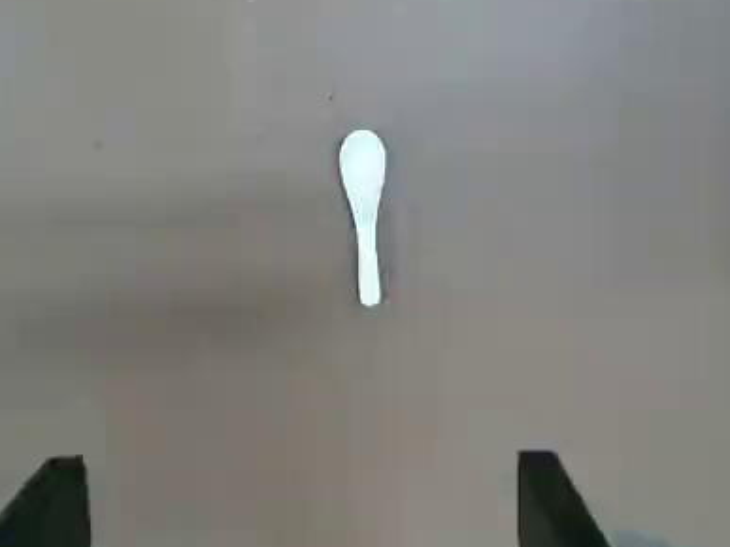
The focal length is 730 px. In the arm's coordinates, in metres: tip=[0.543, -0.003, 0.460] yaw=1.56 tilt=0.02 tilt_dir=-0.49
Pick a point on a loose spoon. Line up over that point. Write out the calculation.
Loose spoon: at (365, 215)
Where the gripper would land: (346, 194)
Error right in the image: about 0.015 m
Error up in the image: about -0.016 m
Image right, in the arm's axes = (cos(yaw), sin(yaw)) = (cos(1.56), sin(1.56)) = (0.011, 1.000)
Image up, in the arm's axes = (-sin(yaw), cos(yaw)) = (-1.000, 0.011)
Move = error right * image right + error up * image up = 0.015 * (0.011, 1.000) + (-0.016) * (-1.000, 0.011) = (0.016, 0.015) m
New position = tip + move = (0.543, -0.003) + (0.016, 0.015) = (0.559, 0.012) m
Length of the move = sqrt(0.016^2 + 0.015^2) = 0.022 m
Already lined up (within 0.02 m)? 0.022 >= 0.02, so no
